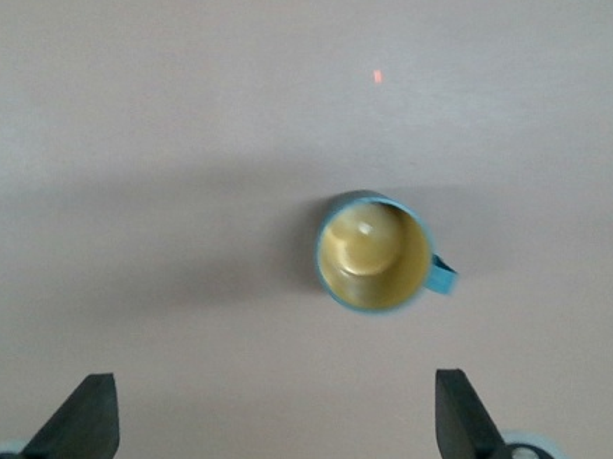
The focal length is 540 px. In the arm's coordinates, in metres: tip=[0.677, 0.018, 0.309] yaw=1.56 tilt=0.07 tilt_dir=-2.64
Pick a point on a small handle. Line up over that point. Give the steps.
Small handle: at (441, 279)
Spot straight below the gripper: (308, 233)
Error right in the picture: about 0.098 m
Error up in the picture: about -0.024 m
Picture right, in the arm's axes = (cos(yaw), sin(yaw)) = (cos(1.56), sin(1.56)) = (0.011, 1.000)
Picture up, in the arm's axes = (-sin(yaw), cos(yaw)) = (-1.000, 0.011)
Move = error right * picture right + error up * picture up = 0.098 * (0.011, 1.000) + (-0.024) * (-1.000, 0.011) = (0.025, 0.098) m
Goal = tip + move = (0.677, 0.018) + (0.025, 0.098) = (0.702, 0.116) m
Length of the move = sqrt(0.025^2 + 0.098^2) = 0.101 m
Lined up already (within 0.02 m)? 0.101 >= 0.02, so no
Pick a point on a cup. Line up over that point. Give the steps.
Cup: at (375, 259)
Spot straight below the gripper: (308, 233)
Error right in the picture: about 0.057 m
Error up in the picture: about -0.023 m
Picture right, in the arm's axes = (cos(yaw), sin(yaw)) = (cos(1.56), sin(1.56)) = (0.011, 1.000)
Picture up, in the arm's axes = (-sin(yaw), cos(yaw)) = (-1.000, 0.011)
Move = error right * picture right + error up * picture up = 0.057 * (0.011, 1.000) + (-0.023) * (-1.000, 0.011) = (0.024, 0.057) m
Goal = tip + move = (0.677, 0.018) + (0.024, 0.057) = (0.701, 0.075) m
Length of the move = sqrt(0.024^2 + 0.057^2) = 0.062 m
Lined up already (within 0.02 m)? 0.062 >= 0.02, so no
